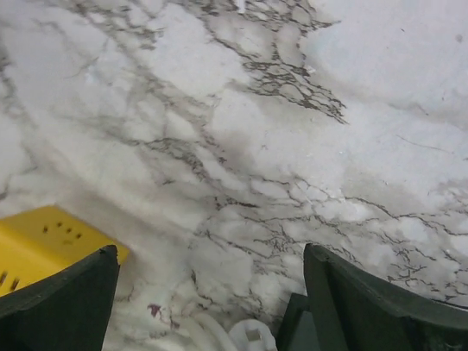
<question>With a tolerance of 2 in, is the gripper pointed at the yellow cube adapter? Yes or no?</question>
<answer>No</answer>
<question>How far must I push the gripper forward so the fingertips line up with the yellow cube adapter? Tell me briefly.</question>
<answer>0.3 in more.</answer>
